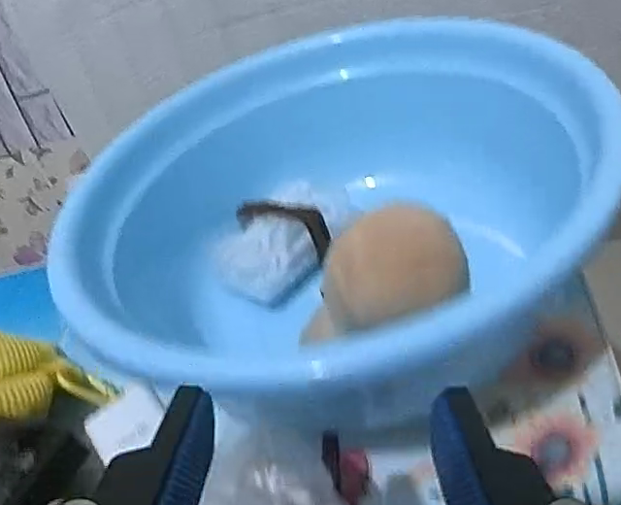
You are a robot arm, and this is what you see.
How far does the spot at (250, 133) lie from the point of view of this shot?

about 34.8 centimetres

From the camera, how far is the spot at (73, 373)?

about 28.2 centimetres

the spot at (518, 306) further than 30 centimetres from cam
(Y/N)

N

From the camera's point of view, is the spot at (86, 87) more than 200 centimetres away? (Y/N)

N

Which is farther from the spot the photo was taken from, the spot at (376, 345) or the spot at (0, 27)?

the spot at (0, 27)

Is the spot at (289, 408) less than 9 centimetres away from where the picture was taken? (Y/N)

N

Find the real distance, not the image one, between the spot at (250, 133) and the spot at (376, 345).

about 22.4 centimetres

